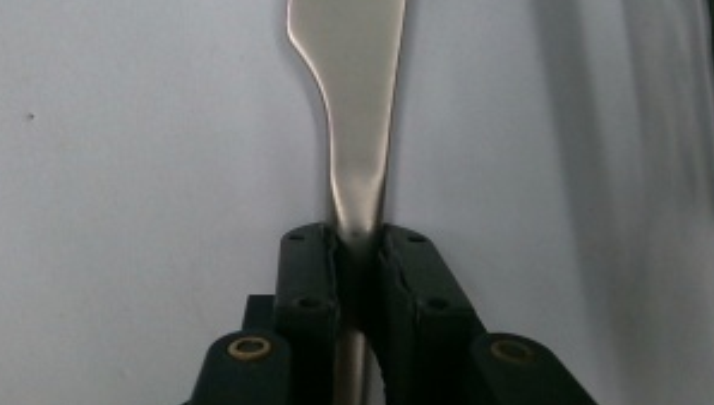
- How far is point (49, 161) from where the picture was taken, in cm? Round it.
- Approximately 9 cm
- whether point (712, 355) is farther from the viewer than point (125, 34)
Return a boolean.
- True
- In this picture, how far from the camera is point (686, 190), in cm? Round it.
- Approximately 11 cm
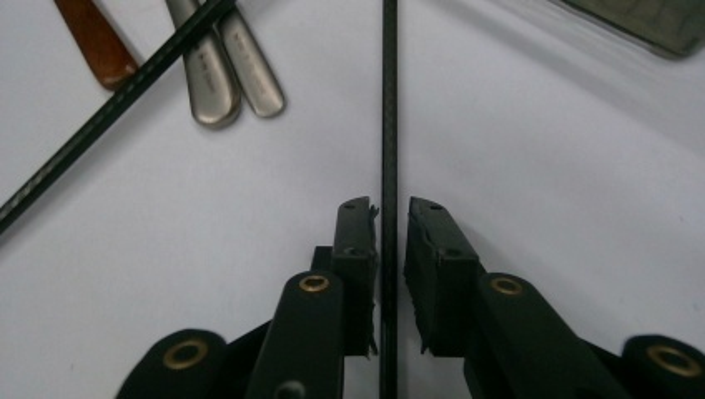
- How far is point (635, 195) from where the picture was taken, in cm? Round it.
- Approximately 11 cm
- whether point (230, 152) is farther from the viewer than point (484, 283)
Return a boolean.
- True
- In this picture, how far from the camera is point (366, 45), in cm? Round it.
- Approximately 14 cm
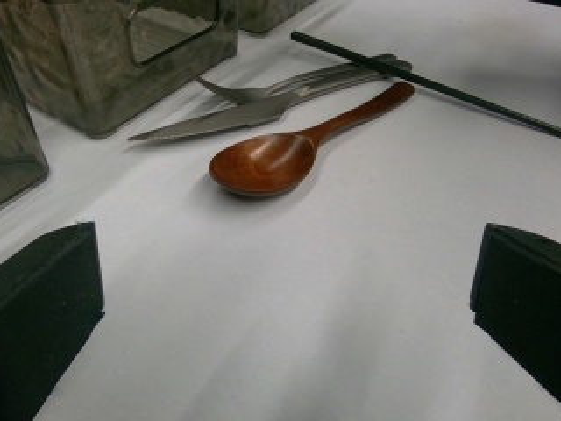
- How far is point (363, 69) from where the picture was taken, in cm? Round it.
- Approximately 30 cm
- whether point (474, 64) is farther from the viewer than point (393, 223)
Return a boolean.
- True
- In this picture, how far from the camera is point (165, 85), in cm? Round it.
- Approximately 24 cm
